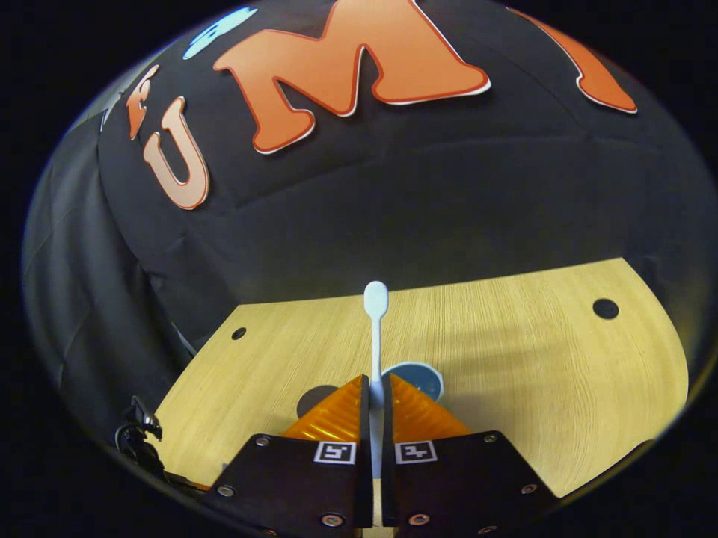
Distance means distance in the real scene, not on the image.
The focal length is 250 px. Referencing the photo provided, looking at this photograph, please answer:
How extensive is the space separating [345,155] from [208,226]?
43.4 centimetres

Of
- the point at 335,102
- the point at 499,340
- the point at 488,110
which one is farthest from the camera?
the point at 499,340

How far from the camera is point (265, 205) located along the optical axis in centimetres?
43.5

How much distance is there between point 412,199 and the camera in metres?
0.351

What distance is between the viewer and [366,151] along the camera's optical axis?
309 mm

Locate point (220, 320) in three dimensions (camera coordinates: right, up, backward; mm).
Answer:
(-549, -223, -815)

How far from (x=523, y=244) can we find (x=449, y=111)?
0.894ft

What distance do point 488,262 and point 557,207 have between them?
0.176m

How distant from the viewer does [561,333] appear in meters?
0.254

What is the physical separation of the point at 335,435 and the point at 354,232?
387 mm

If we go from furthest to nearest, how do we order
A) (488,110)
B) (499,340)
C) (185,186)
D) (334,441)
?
(185,186)
(499,340)
(488,110)
(334,441)

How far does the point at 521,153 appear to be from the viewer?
0.236 meters

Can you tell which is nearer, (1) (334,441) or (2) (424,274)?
(1) (334,441)

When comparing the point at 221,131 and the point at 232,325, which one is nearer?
the point at 221,131

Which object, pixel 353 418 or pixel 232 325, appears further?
pixel 232 325

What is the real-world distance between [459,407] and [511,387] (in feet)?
0.248

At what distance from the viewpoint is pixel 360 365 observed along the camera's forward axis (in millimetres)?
385

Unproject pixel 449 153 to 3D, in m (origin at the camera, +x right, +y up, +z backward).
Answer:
(0.120, 0.181, -0.277)

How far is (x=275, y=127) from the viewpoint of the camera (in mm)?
304

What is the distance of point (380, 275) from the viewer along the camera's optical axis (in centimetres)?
49.7

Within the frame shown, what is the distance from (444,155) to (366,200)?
0.492 feet

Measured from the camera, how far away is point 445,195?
1.076 ft

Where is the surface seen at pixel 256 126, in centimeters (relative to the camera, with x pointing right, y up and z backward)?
(-17.4, 26.9, -30.8)
